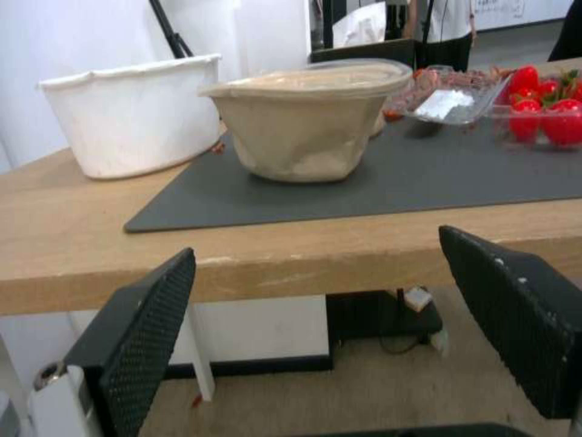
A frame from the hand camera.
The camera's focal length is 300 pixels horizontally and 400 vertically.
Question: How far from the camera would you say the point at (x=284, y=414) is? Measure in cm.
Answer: About 98.1 cm

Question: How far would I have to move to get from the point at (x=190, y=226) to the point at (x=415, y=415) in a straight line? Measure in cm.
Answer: About 95.2 cm

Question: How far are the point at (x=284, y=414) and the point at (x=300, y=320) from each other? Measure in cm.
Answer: About 23.7 cm

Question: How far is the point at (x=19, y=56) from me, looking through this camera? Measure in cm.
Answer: About 79.0 cm

